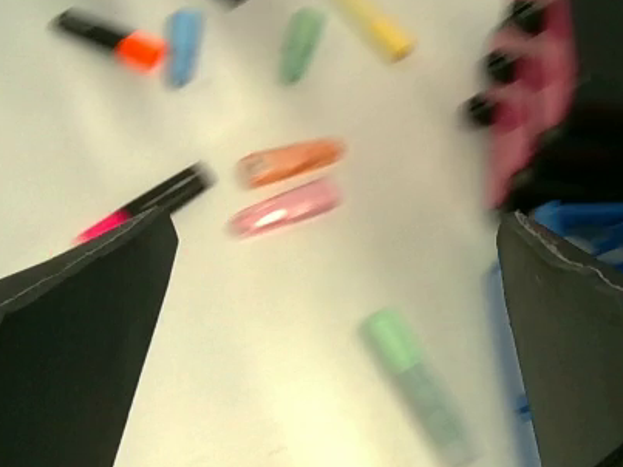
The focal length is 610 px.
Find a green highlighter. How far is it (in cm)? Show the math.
Pixel: (394, 344)
Edges: (373, 313), (469, 461)
Size in pixels = √((469 − 373)² + (461 − 313)²) = 176 px
True size ≈ 11.8 cm
Distance from the camera = focal length × true size / size in pixels = 610 × 11.8 / 176 = 40.9 cm
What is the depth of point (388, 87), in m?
0.570
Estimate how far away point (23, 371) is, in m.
0.084
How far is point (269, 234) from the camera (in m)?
0.480
